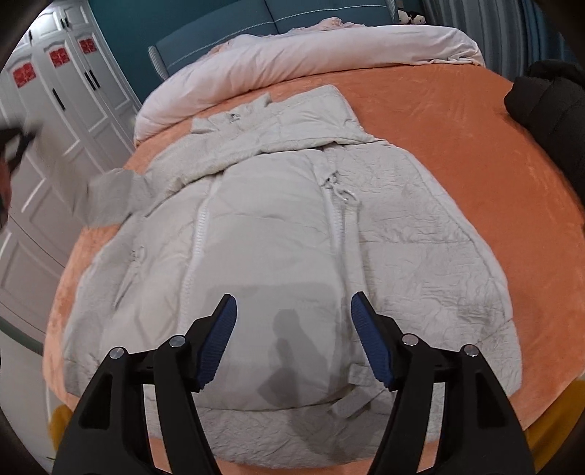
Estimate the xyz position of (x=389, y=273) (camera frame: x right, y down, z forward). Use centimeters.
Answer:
(7.2, 2.6, 15.6)

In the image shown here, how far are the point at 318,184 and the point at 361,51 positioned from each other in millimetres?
704

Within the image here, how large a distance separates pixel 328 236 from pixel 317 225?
14mm

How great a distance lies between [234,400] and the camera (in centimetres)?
11.8

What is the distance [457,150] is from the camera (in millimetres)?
236

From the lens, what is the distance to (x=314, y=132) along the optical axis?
0.303 meters

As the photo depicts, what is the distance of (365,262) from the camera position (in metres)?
0.168

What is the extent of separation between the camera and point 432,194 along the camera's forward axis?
0.188 meters

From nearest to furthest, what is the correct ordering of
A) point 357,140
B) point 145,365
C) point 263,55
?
point 145,365 < point 357,140 < point 263,55

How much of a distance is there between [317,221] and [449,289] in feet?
0.396

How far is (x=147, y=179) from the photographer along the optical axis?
43.4 cm

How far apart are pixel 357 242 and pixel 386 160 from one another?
0.399 feet

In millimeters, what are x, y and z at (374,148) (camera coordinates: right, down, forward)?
(101, -111, 252)

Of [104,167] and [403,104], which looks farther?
[104,167]

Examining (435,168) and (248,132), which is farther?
(248,132)

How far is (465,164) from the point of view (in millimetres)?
217

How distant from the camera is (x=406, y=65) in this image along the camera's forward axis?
0.555 meters

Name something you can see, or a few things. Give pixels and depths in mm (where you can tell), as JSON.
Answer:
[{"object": "black garment", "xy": [548, 109]}, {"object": "orange bedspread", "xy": [457, 153], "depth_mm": 233}, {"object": "pale padded coat", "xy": [292, 237]}, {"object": "rolled pink duvet", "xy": [310, 62], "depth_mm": 609}]
